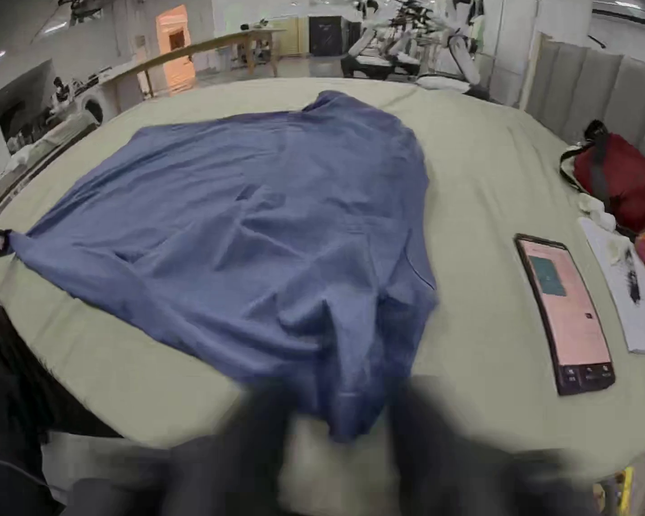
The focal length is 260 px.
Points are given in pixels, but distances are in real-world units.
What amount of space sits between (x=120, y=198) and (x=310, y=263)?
1.032 ft

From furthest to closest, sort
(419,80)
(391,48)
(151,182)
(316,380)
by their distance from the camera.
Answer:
1. (391,48)
2. (419,80)
3. (151,182)
4. (316,380)

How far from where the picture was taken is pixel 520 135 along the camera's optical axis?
1.490 feet

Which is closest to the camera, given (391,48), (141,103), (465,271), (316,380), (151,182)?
(316,380)

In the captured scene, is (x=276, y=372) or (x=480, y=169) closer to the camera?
(x=276, y=372)

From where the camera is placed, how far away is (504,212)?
9.65 inches

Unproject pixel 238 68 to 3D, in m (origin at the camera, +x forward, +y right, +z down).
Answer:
(5.339, -2.306, -4.964)

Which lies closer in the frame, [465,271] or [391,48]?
[465,271]

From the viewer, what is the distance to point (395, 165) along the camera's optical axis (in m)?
0.272

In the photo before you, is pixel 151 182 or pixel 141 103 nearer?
pixel 151 182

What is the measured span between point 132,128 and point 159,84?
740.3 centimetres

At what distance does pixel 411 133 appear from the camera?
1.138 ft

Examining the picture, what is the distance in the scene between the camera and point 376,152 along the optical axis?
0.998ft

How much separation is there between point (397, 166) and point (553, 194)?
27.1 centimetres

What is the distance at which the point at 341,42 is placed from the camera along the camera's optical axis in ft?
18.861

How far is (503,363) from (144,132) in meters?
0.780

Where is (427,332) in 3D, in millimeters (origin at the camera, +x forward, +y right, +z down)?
(160, 71, 51)

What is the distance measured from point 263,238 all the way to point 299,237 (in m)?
0.029

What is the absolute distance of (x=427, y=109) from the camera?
53.1 centimetres

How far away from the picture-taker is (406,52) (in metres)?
3.563

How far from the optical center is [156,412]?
4.90 inches

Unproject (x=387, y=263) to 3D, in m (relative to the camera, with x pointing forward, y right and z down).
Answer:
(0.179, 0.046, 0.004)

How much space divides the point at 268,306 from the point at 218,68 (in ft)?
25.491
